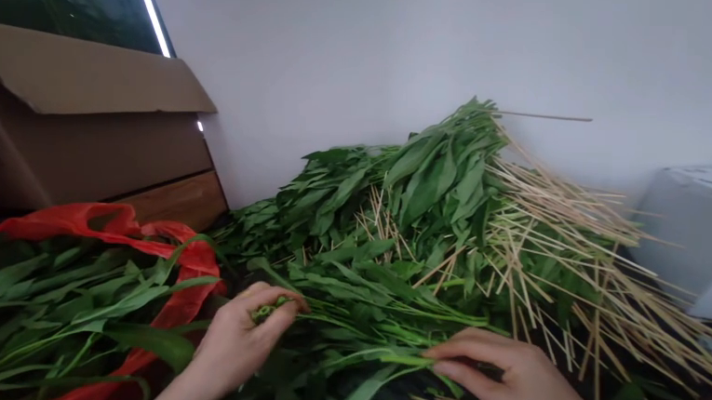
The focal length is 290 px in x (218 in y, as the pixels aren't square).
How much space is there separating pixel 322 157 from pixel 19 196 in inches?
19.07

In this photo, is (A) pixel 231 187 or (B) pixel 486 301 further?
(A) pixel 231 187

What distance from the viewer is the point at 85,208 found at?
1.018 ft

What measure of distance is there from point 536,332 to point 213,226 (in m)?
0.735

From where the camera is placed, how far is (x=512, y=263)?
1.284 ft

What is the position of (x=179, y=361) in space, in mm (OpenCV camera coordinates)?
(-135, 164, 202)

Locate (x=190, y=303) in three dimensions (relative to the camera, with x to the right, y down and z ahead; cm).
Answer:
(-17.3, 14.3, 28.3)

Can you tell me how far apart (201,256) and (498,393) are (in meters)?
0.313

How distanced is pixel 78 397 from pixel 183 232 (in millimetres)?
197

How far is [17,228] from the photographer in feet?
1.068

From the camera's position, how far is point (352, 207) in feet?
1.959

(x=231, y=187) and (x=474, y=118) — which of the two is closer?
(x=474, y=118)

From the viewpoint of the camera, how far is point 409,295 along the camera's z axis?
38.4 cm

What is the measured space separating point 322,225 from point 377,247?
0.131m

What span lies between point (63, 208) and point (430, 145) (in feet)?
1.571

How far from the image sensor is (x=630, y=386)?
291mm

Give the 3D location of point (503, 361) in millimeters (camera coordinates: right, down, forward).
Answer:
(113, 165, 218)

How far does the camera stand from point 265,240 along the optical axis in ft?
2.054

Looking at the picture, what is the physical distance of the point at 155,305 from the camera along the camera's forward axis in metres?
0.284

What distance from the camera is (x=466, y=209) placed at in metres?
0.418
